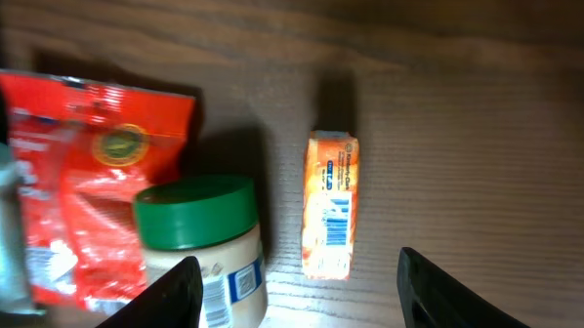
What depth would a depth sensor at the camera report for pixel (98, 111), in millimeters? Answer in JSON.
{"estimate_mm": 187}

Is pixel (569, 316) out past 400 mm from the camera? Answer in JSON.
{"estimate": false}

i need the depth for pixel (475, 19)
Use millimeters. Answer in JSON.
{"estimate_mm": 187}

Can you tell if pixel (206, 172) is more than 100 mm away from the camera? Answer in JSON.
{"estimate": true}

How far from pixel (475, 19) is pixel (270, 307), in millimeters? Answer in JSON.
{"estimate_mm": 231}

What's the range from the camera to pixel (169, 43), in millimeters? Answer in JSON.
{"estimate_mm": 198}

